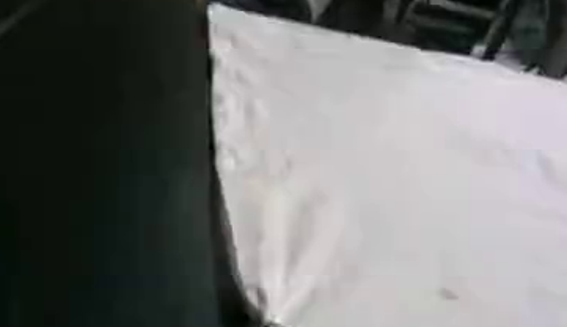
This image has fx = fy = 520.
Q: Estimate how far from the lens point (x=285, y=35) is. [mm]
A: Point (x=285, y=35) sits about 595 mm away.
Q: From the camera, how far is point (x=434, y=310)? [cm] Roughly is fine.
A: It's 27 cm away.
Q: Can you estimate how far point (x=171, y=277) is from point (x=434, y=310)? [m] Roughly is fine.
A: Looks like 0.14 m.
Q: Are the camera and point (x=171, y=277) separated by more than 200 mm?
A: yes
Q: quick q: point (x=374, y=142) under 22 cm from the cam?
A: no
